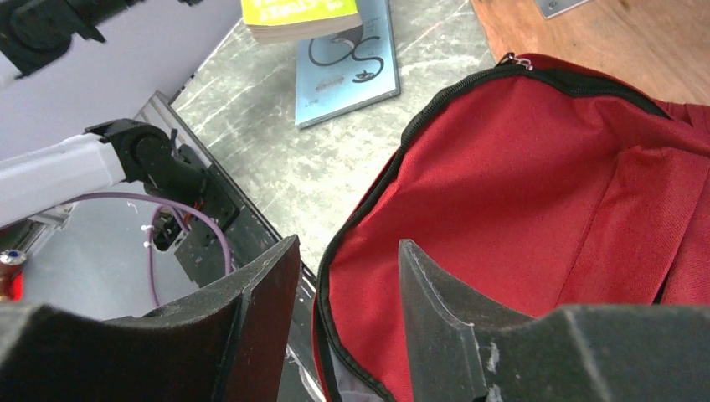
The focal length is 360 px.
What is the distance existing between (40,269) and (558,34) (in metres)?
0.915

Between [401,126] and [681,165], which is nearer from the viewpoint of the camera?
[681,165]

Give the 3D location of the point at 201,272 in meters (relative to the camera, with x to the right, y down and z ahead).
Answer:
(-0.216, 0.098, 0.487)

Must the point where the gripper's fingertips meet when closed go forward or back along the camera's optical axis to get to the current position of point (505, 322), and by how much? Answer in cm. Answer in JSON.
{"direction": "back", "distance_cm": 8.1}

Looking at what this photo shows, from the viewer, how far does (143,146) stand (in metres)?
0.431

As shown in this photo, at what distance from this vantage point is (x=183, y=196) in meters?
0.504

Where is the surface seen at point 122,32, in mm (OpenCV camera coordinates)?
(-413, -289, 621)

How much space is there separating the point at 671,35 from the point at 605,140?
0.164 m

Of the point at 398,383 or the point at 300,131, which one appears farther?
the point at 300,131

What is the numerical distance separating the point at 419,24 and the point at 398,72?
0.075m

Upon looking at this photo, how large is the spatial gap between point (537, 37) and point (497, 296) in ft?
0.920

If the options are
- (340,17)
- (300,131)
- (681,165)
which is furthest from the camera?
(300,131)

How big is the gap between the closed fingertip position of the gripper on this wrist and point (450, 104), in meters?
0.143

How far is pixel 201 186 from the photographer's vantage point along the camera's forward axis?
0.524m

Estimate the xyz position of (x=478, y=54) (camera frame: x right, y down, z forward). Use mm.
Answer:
(136, -169, 422)

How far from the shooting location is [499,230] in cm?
28.1

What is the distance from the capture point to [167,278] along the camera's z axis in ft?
1.681

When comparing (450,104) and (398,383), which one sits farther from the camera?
(398,383)

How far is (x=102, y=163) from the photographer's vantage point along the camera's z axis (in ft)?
1.333

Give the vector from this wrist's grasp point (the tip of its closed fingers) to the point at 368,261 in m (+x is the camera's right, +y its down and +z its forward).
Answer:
(0.011, 0.029, 0.132)

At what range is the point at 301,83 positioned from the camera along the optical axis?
51.9 cm

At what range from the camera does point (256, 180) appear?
20.04 inches

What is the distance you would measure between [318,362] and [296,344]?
124 millimetres

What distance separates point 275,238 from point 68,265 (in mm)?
455

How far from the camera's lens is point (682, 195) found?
218 millimetres

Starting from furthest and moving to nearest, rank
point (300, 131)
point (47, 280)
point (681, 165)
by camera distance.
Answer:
point (47, 280) → point (300, 131) → point (681, 165)

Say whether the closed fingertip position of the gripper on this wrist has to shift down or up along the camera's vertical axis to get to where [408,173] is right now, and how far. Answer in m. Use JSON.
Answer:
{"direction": "up", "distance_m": 0.036}
